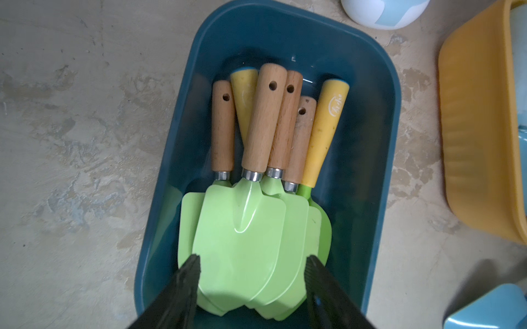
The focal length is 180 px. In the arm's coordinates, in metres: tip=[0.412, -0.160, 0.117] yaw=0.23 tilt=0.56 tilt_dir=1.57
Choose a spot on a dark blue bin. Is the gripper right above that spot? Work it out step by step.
Dark blue bin: at (255, 32)
Where the gripper would land: (245, 229)
Error right in the image: about 0.008 m
Error up in the image: about 0.155 m
Image right, in the arm's axes = (cos(yaw), sin(yaw)) = (cos(0.23), sin(0.23)) = (0.974, 0.228)
Image up, in the arm's axes = (-sin(yaw), cos(yaw)) = (-0.228, 0.974)
Move = error right * image right + error up * image up = 0.008 * (0.974, 0.228) + 0.155 * (-0.228, 0.974) = (-0.028, 0.153) m
Target = tip + move = (0.412, -0.160) + (-0.028, 0.153) = (0.384, -0.007) m
Length of the move = sqrt((-0.028)^2 + 0.153^2) = 0.156 m
Lined up (within 0.02 m)? 0.156 >= 0.02, so no
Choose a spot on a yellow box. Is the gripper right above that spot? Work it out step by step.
Yellow box: at (471, 73)
Where the gripper would land: (245, 229)
Error right in the image: about 0.229 m
Error up in the image: about 0.136 m
Image right, in the arm's axes = (cos(yaw), sin(yaw)) = (cos(0.23), sin(0.23)) = (0.974, 0.228)
Image up, in the arm's axes = (-sin(yaw), cos(yaw)) = (-0.228, 0.974)
Move = error right * image right + error up * image up = 0.229 * (0.974, 0.228) + 0.136 * (-0.228, 0.974) = (0.192, 0.185) m
Target = tip + move = (0.412, -0.160) + (0.192, 0.185) = (0.604, 0.025) m
Length of the move = sqrt(0.192^2 + 0.185^2) = 0.267 m
Lined up (within 0.02 m)? 0.267 >= 0.02, so no
